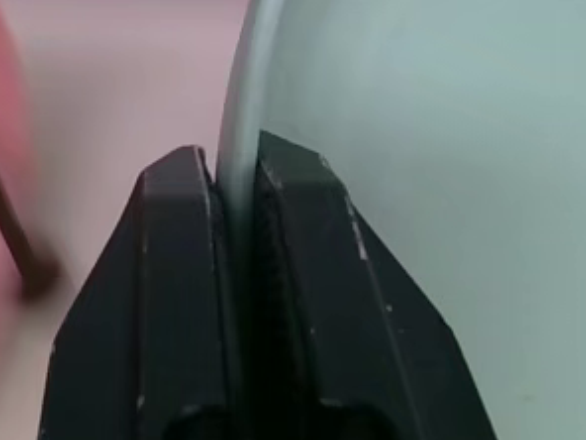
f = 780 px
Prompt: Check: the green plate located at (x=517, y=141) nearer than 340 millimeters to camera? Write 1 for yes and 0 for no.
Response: 1

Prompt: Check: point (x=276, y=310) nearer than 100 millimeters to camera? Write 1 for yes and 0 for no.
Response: 1

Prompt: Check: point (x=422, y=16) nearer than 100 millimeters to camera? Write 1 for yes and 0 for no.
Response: 0

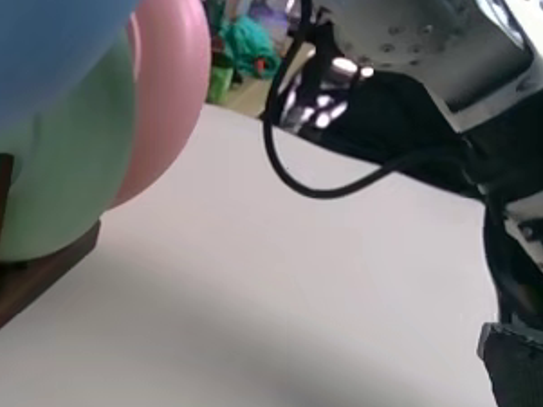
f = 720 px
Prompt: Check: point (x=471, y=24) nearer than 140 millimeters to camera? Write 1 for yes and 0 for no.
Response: 0

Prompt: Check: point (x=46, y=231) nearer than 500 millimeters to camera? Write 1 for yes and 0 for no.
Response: 1

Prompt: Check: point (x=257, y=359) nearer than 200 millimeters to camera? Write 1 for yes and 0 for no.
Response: 0

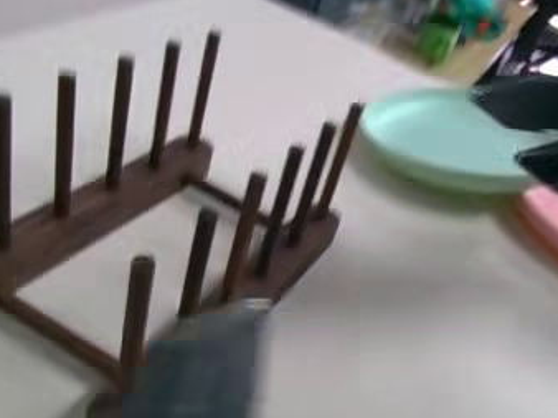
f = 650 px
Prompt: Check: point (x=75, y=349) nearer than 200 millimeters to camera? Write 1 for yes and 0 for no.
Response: 0

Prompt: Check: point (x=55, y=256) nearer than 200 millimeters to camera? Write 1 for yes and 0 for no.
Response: 0

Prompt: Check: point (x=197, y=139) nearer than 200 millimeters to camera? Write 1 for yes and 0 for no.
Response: 0

